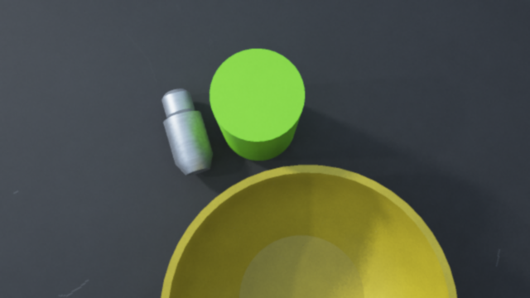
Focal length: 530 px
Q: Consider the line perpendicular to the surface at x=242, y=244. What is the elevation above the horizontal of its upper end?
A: 50°
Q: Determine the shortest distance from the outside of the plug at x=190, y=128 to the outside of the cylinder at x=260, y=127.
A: 0.3 in
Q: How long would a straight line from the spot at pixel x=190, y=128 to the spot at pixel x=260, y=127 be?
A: 2.3 in
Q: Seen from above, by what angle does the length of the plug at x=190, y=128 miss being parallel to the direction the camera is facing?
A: 17°
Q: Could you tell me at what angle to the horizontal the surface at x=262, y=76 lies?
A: 0°
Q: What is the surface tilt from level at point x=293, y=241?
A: 0°
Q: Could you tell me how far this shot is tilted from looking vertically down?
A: 8°
